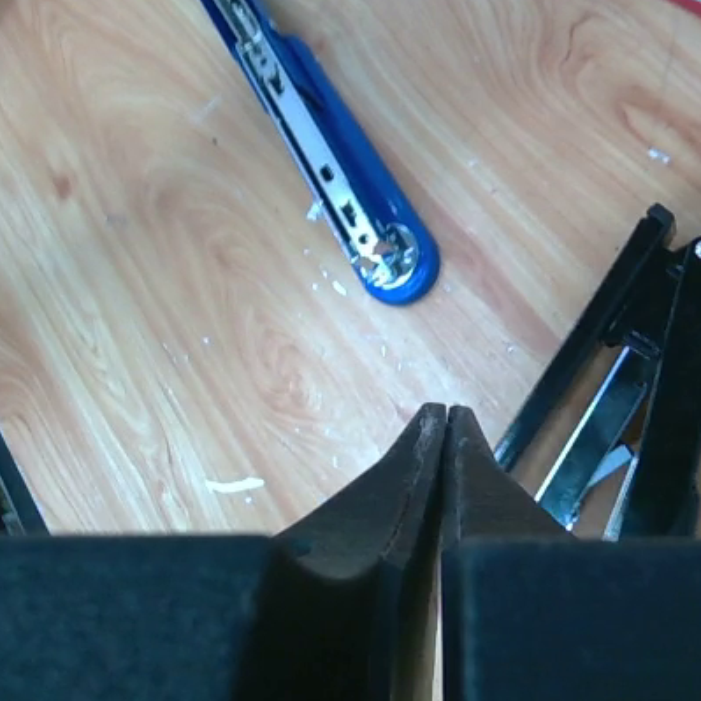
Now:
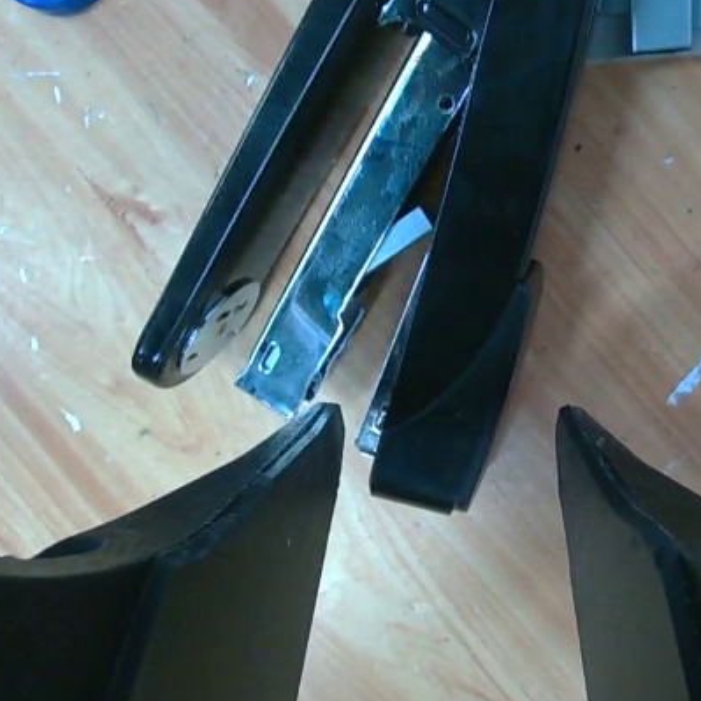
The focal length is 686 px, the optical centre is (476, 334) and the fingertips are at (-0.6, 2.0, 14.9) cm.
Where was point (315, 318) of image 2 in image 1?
[555, 514]
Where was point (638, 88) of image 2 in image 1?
out of view
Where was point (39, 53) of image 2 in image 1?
[377, 326]
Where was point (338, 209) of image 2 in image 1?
[572, 445]
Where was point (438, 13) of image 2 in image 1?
[634, 338]
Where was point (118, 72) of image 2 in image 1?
[426, 340]
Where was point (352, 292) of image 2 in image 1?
[580, 499]
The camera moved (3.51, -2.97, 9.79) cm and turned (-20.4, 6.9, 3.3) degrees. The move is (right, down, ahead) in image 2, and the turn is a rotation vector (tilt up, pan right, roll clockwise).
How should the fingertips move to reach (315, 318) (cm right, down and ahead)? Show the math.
Same point in image 1: (555, 514)
Lens distortion: small
Without the rotation = (555, 514) rotated by (20.4, -6.9, -3.3) degrees = (473, 263)
Disparity in x = 473 - 315 = 158 px
Pixels from centre = 473 - 476 = -3 px
Depth = (focal length × move right - pixels from centre × move ahead) / disparity = (686 × 3.51 - (-3) × 9.79) / 158 = (2407.86 - (-29.37)) / 158 = 2437.23 / 158 = 15.4 cm
Right of the camera = (x - centre x) × depth / focal length = (315 - 476) × 15.4 / 686 = -3.6 cm
Down from the camera = (y - centre y) × depth / focal length = (318 - 334) × 15.4 / 686 = -0.4 cm
Offset = (right, down, depth) - fingertips = (-3.6, -0.4, 15.4) - (-0.6, 2.0, 14.9) = (-3.0, -2.4, 0.5) cm
Between the fingers? no
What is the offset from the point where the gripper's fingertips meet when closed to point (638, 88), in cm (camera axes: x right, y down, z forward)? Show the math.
Same point in image 1: out of view, so can't triangulate
Depth ≈ 15.3 cm
Right of the camera = (x - centre x) × depth / focal length = (638 - 476) × 15.3 / 686 = 3.6 cm
Down from the camera = (y - centre y) × depth / focal length = (88 - 334) × 15.3 / 686 = -5.5 cm
Offset = (right, down, depth) - fingertips = (3.6, -5.5, 15.3) - (-0.6, 2.0, 14.9) = (4.2, -7.5, 0.4) cm
Between the fingers? no
